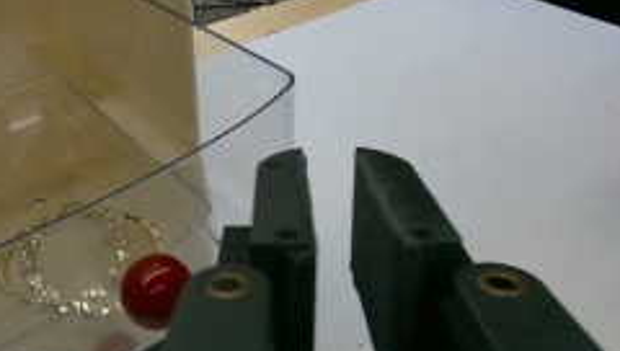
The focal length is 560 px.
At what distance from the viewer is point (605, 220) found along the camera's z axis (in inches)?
13.96

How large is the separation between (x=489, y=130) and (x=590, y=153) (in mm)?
70

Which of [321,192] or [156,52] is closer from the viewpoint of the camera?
[156,52]

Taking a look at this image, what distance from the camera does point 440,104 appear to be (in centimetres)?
45.8

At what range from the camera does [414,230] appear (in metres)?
0.080

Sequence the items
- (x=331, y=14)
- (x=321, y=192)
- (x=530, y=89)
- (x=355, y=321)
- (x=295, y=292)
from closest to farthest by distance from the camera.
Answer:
(x=295, y=292), (x=355, y=321), (x=321, y=192), (x=530, y=89), (x=331, y=14)

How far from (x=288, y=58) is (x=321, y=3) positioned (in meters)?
0.170

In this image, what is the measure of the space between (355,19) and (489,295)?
1.797ft

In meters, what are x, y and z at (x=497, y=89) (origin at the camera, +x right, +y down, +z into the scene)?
(0.157, -0.073, 0.477)

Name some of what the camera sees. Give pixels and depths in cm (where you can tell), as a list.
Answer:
- gold chain (65,261)
- small red knob (153,287): 11.7 cm

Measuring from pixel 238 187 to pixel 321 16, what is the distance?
0.475 metres

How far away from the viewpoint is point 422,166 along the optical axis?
1.291ft

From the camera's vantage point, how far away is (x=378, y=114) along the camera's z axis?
444 mm

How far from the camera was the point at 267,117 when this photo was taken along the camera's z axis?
5.62 inches

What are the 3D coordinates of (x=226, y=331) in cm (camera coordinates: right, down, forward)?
(-0.9, 1.7, 6.3)

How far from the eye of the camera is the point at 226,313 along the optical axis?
0.215 feet

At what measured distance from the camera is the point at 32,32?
29.5 cm

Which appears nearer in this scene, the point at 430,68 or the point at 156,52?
the point at 156,52
